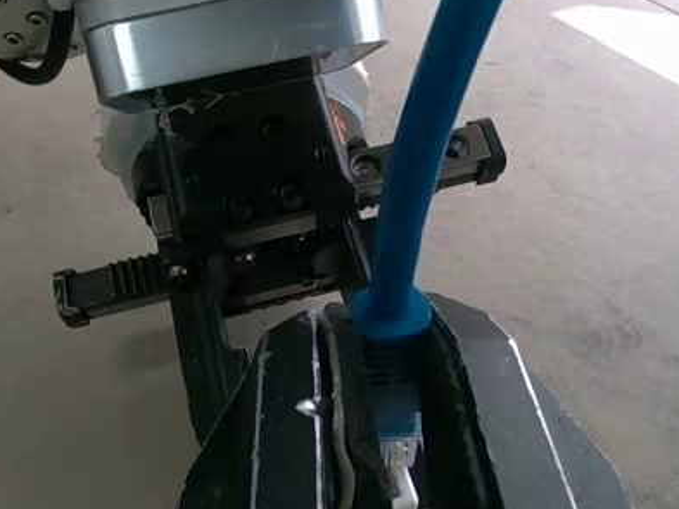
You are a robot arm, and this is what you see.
**Question:** How far off is point <493, 159> from whoever took this picture? Roughly is fine.
**Answer:** approximately 6 inches

**Question:** Taking 20 inches as the threshold, is point <610, 31> beyond it from the camera? True or false?
**Answer:** false

**Question:** Estimate how far from the lens point <531, 59> is. Roughly is fine.
**Answer:** approximately 10 inches

**Question:** Okay, point <567, 61> versus point <429, 85>: which one's closer to the camera?
**Answer:** point <429, 85>

**Question:** Point <667, 456> or point <539, 61>, farther from camera?
**Answer:** point <539, 61>

